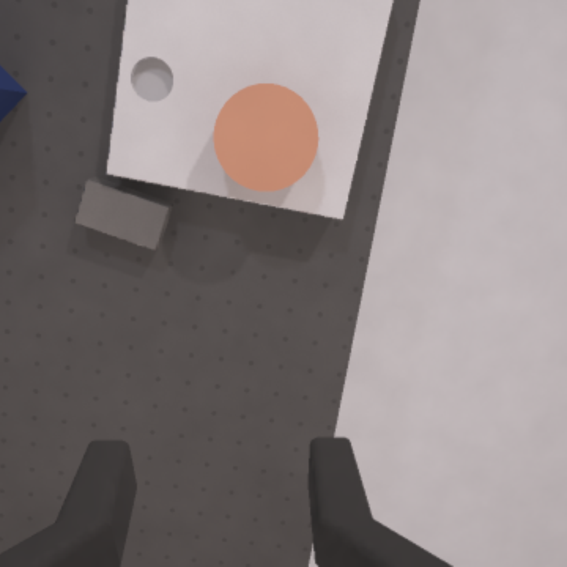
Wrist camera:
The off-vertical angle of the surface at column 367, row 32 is 90 deg.
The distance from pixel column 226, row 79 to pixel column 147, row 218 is 8 centimetres.
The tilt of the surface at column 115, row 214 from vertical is 90 deg.
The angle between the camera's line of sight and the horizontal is 75 deg.
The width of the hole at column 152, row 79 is 2 centimetres.
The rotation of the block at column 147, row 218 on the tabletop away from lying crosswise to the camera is 20 deg.
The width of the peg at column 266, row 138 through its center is 4 centimetres.
